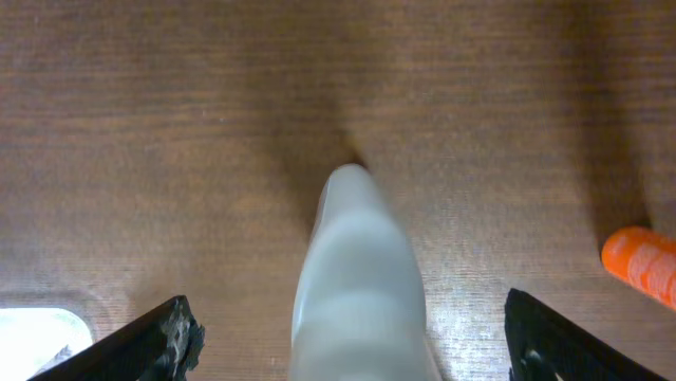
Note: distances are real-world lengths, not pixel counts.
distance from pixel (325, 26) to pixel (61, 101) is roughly 131 mm
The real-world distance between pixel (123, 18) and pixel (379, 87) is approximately 121 mm.
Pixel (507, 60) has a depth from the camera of 155 mm.
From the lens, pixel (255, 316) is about 184 mm away.
